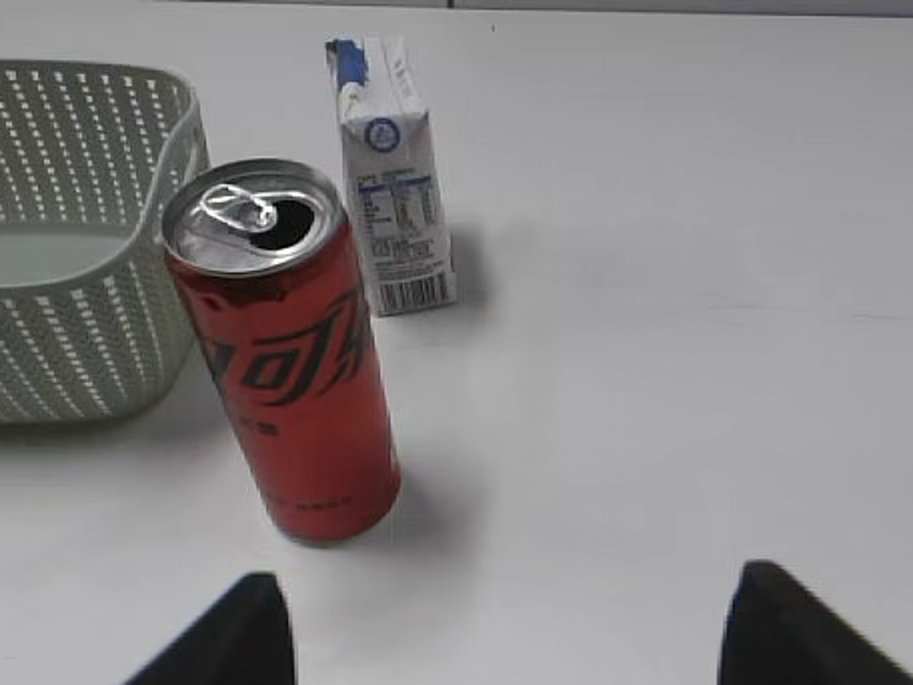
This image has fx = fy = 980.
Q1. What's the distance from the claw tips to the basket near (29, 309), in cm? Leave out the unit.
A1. 29.8

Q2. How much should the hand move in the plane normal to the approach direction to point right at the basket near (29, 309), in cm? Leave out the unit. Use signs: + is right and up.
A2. -16.7, -2.9

